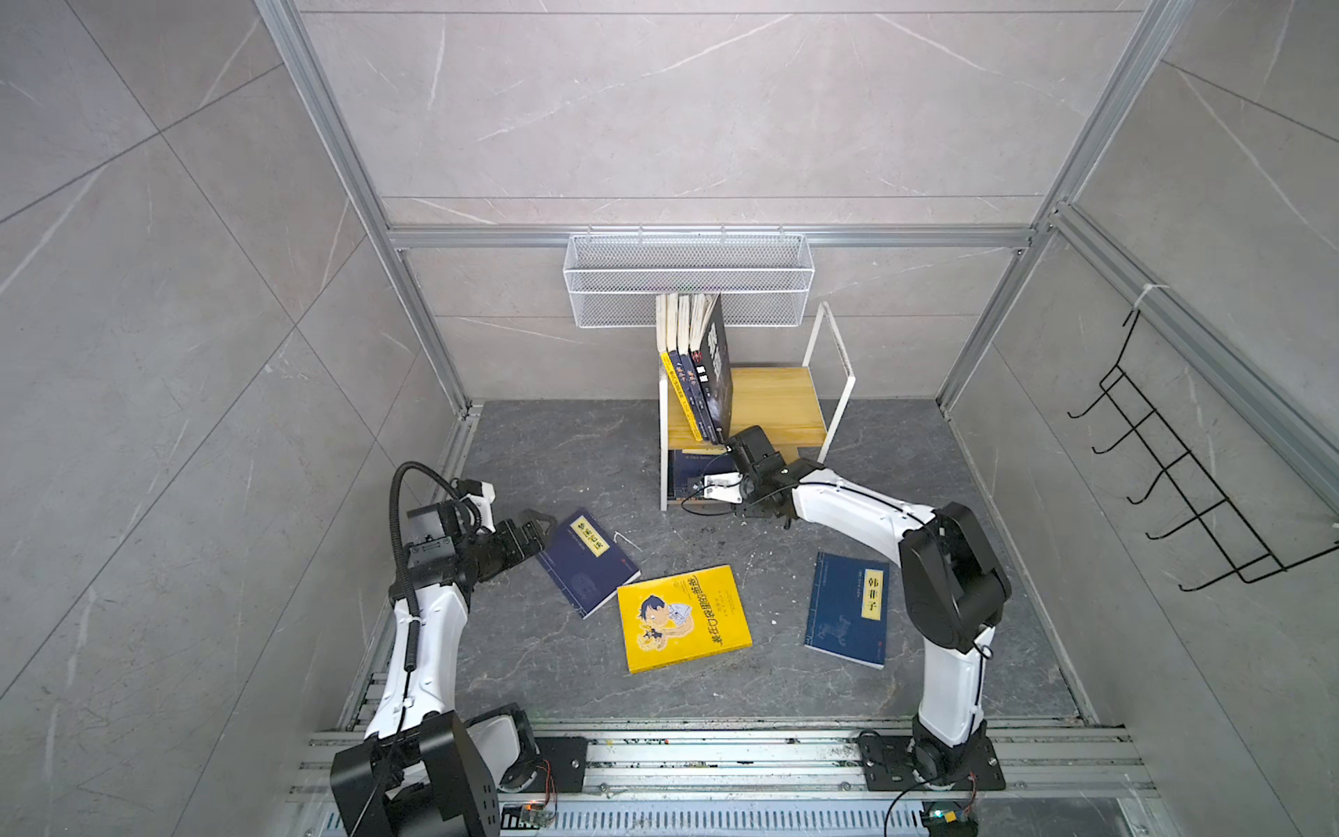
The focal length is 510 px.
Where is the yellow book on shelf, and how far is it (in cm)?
(661, 304), 80.2 cm
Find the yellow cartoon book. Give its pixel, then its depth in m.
(666, 622), 0.873 m
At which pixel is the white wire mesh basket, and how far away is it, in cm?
(609, 273), 98.9 cm
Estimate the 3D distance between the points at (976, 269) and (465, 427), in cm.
116.4
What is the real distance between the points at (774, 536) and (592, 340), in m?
0.567
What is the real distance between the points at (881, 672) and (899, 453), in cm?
49.6
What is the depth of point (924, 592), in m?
0.517
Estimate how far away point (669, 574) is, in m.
0.945
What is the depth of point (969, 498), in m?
1.070
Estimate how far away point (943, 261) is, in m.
1.003
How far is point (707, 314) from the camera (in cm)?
78.1
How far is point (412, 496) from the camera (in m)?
1.071
